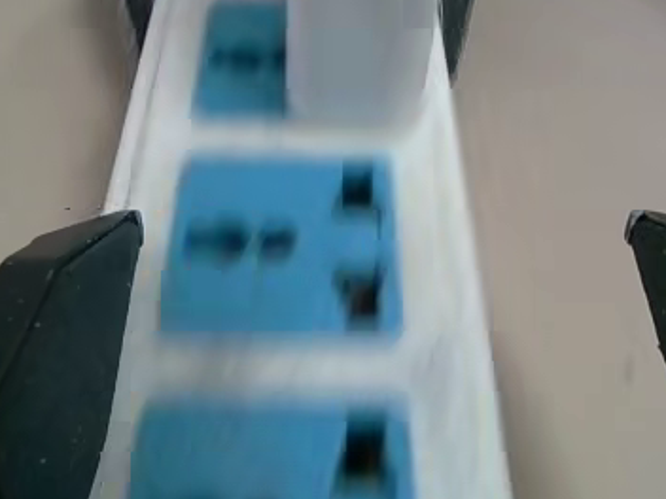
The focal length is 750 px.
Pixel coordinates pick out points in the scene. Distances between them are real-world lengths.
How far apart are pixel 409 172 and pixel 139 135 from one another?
4.7 cm

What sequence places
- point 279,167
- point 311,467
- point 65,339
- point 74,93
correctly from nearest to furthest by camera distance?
point 65,339, point 311,467, point 279,167, point 74,93

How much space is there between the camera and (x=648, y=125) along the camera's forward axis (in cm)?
18.1

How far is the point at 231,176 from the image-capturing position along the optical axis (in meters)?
0.121

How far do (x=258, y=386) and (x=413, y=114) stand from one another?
0.053 metres

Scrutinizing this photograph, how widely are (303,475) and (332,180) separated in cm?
4.7

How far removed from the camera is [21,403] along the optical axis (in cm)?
6.6

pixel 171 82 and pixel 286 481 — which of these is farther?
pixel 171 82

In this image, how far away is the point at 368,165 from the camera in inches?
4.81

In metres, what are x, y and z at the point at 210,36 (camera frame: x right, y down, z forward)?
(-0.023, -0.041, 0.139)

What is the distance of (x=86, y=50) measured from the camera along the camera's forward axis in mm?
188

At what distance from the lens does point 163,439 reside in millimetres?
97

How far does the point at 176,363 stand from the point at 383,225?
37mm

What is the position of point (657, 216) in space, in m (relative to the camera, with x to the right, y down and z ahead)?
(0.042, -0.004, 0.098)

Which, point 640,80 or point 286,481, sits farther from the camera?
point 640,80

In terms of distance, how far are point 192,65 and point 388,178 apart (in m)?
0.044

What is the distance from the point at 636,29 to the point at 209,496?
0.567 feet

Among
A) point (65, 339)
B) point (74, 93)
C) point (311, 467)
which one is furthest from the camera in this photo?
point (74, 93)

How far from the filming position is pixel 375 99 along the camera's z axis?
12.1 cm

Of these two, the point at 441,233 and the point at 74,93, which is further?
the point at 74,93

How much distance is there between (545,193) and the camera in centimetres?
16.7

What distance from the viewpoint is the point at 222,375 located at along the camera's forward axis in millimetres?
102

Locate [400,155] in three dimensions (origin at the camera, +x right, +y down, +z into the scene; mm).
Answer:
(11, -16, 123)
